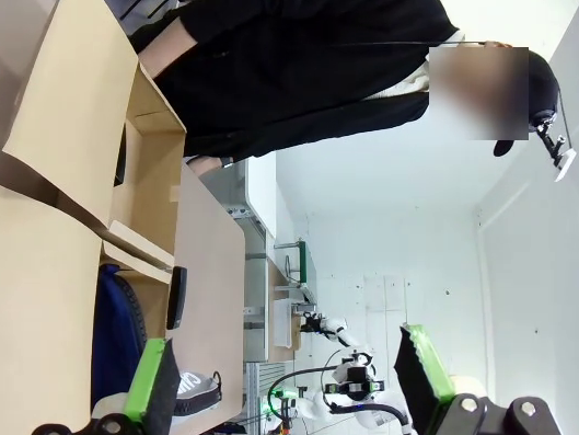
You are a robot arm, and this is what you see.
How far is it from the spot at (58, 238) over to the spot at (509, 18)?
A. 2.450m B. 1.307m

A

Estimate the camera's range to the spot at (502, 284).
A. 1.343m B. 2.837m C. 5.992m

B

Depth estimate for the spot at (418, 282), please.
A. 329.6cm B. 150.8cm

A

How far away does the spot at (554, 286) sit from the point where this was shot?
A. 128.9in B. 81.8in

B

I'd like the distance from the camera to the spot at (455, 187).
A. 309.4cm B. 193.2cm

A

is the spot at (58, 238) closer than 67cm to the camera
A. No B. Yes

B

